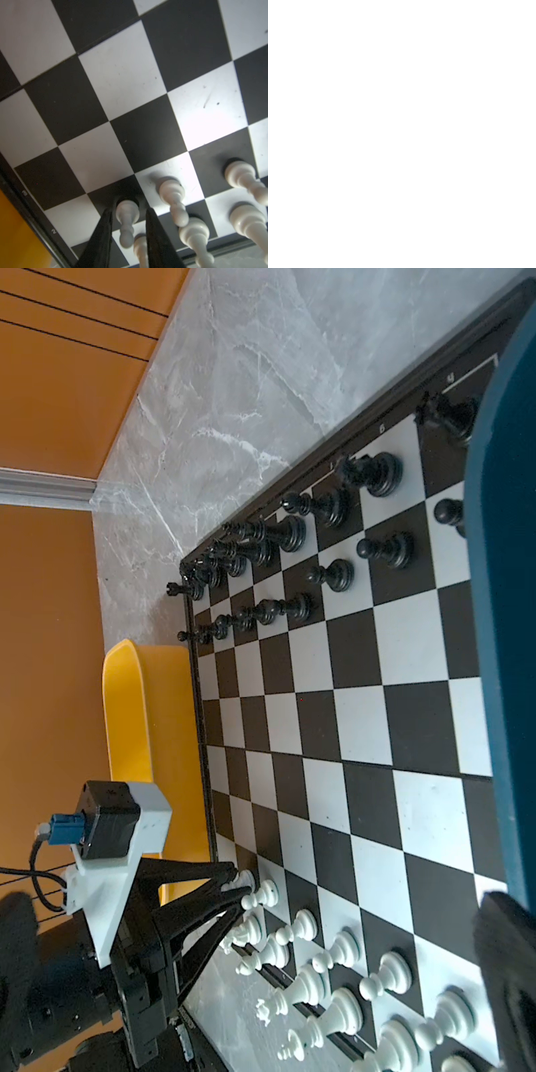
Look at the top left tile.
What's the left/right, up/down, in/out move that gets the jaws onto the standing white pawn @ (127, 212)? 0.001 m to the left; 0.001 m up; 0.003 m forward
